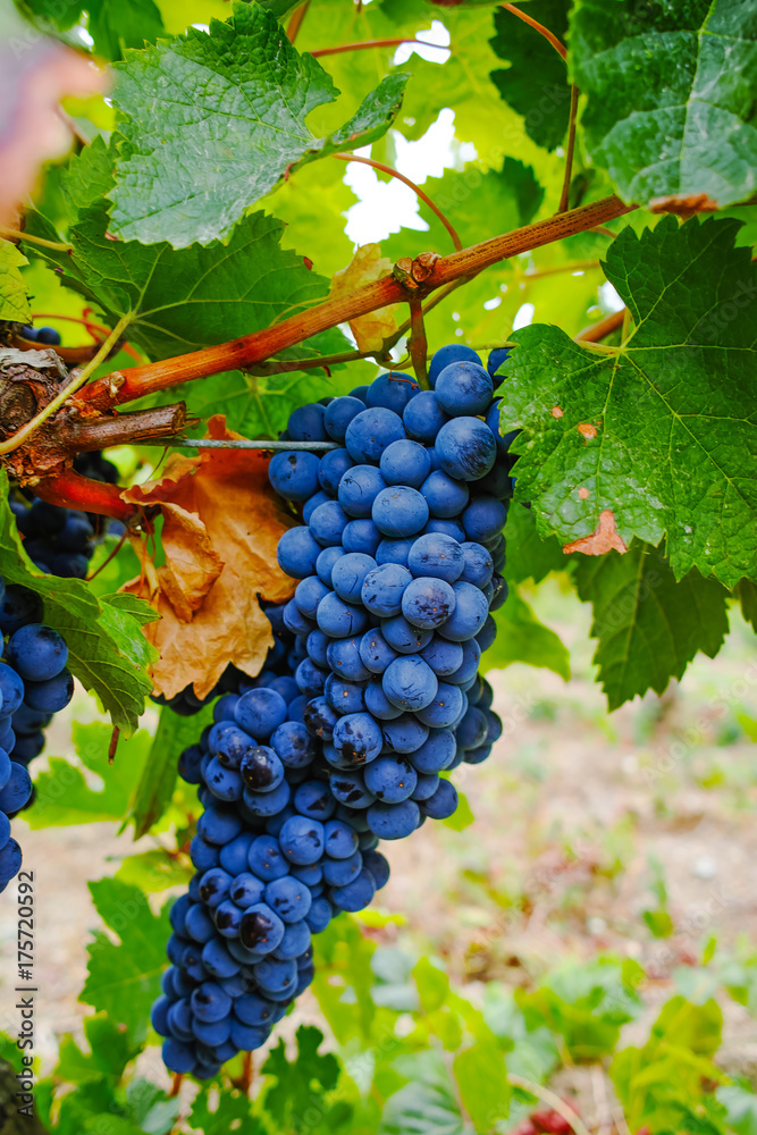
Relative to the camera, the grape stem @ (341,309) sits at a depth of 0.260 m.
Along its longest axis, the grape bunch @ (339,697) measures 0.220 m.
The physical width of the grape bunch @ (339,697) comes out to 0.075 m.
